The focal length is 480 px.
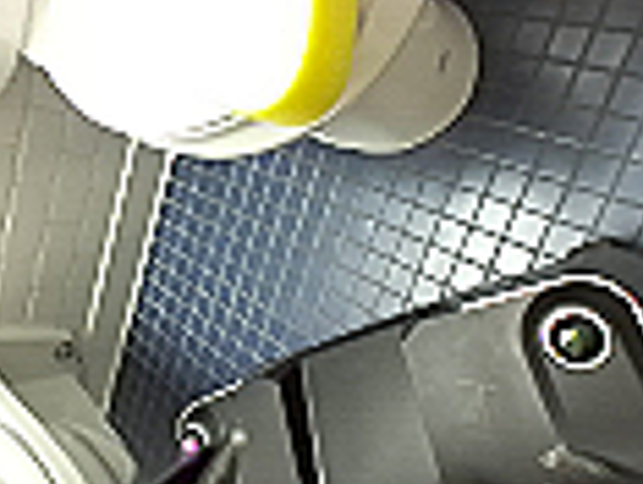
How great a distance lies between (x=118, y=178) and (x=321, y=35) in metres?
0.937

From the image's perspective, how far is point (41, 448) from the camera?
742 millimetres

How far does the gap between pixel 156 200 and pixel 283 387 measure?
761mm

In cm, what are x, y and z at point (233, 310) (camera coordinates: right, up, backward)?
(-20.0, -15.7, -108.5)

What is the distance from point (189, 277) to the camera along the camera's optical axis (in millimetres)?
1174

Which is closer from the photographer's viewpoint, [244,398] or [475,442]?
[475,442]

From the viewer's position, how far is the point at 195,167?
45.88 inches

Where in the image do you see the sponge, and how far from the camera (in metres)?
(332,52), 0.343 metres

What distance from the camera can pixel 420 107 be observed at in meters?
0.703

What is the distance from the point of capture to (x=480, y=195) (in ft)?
2.511

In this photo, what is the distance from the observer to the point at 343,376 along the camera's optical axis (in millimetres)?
630

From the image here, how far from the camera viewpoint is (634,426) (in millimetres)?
416

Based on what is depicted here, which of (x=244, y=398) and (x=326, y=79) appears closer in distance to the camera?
(x=326, y=79)

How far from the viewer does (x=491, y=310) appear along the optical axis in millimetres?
484

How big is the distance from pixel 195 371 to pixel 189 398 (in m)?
0.073

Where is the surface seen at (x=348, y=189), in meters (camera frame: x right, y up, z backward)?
(0.052, 0.098, -0.912)

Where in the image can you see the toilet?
[173,57]

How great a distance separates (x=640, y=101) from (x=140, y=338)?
120.4 centimetres

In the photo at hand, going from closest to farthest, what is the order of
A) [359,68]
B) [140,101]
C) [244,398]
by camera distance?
[359,68] < [140,101] < [244,398]
